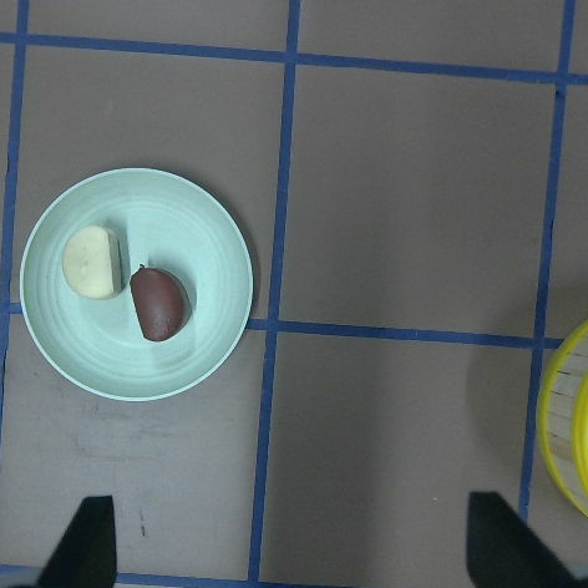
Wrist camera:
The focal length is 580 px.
Query: Camera view: the brown bun near (161,304) left or right of the gripper?
A: right B: left
Result: B
Query: How far sideways must you move the gripper to be aligned with the cream bun near (94,260)?
A: left 13.7 cm B: right 13.7 cm
Result: A
Query: From this vantage point, how far off is the cream bun near (94,260)?
A: 72.7 cm B: 48.1 cm
Result: B
Query: From this vantage point, how far off is the brown bun near (161,304)?
A: 47.8 cm B: 22.4 cm
Result: A
